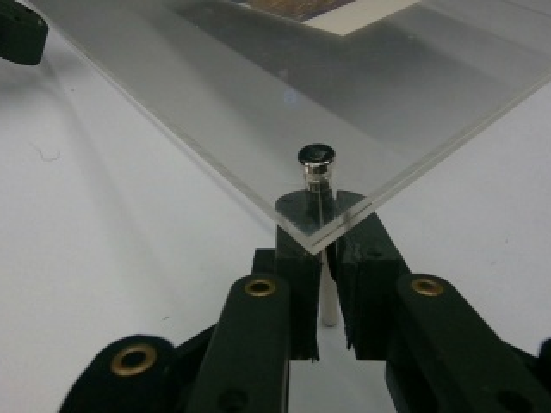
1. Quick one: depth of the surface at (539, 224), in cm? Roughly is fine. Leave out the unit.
15
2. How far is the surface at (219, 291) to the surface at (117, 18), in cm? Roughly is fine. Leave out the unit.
22
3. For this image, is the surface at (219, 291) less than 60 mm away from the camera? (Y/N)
N
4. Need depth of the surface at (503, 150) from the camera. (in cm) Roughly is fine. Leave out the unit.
18
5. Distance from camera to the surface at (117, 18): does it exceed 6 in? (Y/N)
Y
